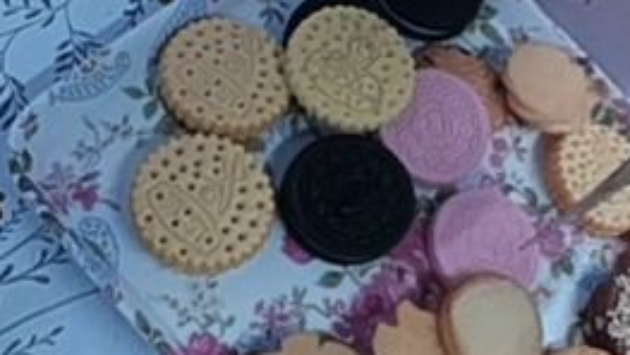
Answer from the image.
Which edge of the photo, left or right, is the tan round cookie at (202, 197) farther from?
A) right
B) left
A) right
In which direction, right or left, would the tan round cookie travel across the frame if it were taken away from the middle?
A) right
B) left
B) left
